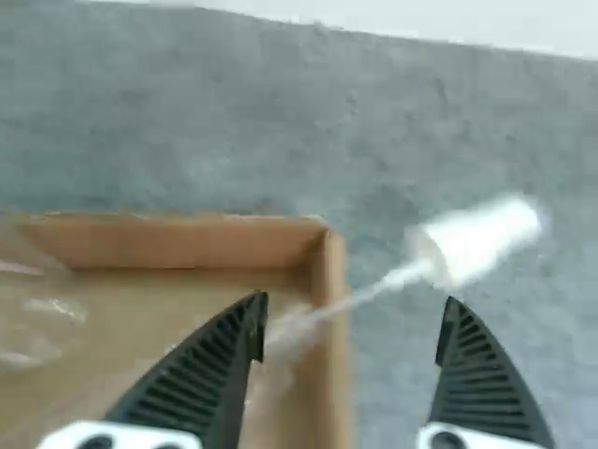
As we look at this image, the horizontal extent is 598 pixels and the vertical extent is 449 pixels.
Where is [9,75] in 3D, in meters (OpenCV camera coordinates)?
(-0.162, -0.081, 0.227)

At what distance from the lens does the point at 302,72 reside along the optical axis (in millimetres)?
238

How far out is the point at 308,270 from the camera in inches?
7.17

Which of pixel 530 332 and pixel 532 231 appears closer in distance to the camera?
pixel 530 332

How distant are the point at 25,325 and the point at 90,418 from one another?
0.155ft

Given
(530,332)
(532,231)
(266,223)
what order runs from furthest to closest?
1. (532,231)
2. (530,332)
3. (266,223)

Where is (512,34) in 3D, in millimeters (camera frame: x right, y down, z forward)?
(118, -111, 247)

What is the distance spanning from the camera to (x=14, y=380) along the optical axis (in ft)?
0.532

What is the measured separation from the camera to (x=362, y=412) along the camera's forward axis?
16.5 cm

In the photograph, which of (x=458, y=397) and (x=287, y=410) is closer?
(x=458, y=397)

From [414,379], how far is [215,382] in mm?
107

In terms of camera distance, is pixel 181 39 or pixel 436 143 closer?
pixel 436 143

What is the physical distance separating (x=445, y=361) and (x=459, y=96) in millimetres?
179

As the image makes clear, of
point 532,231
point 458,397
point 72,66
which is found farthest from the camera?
point 72,66

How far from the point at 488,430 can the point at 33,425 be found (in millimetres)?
161

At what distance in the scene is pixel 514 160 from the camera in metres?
0.220

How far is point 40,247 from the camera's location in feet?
0.517

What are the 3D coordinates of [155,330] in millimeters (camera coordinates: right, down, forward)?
(-63, 43, 172)

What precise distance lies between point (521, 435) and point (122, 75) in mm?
240

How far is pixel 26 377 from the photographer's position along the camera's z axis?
6.41 inches

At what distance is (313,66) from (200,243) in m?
0.131

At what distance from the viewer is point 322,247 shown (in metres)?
0.156

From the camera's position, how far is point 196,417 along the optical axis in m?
0.080
